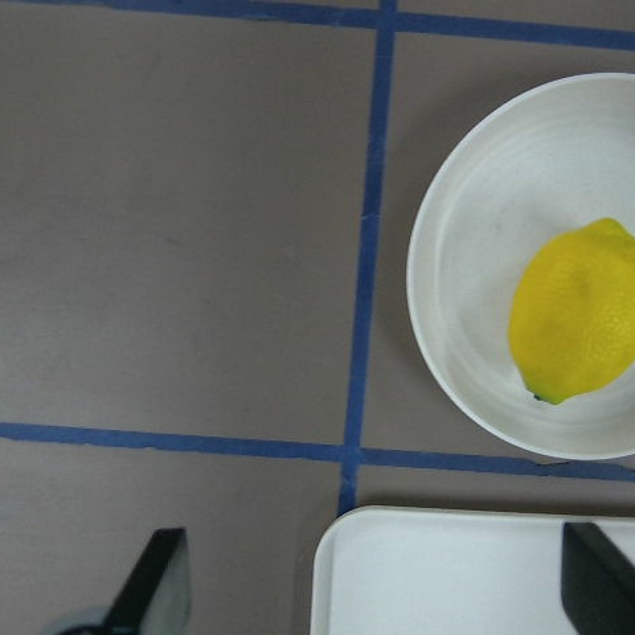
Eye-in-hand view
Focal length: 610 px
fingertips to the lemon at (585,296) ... Right by 10.6 centimeters; up by 5.5 centimeters; forward by 12.9 centimeters
